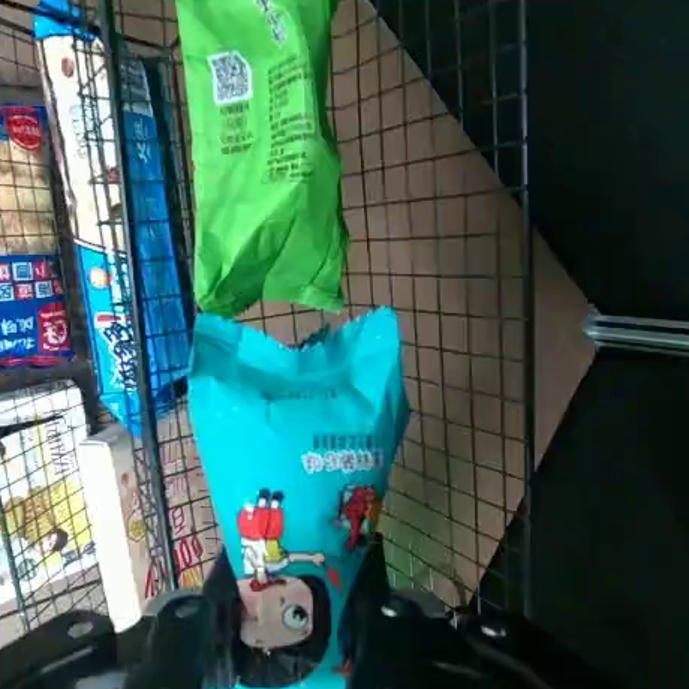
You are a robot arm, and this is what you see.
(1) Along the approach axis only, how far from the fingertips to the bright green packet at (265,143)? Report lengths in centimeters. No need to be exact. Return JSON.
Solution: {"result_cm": 4}
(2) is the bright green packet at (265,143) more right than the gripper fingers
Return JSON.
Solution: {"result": false}
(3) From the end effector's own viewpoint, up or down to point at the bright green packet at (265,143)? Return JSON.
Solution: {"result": "up"}
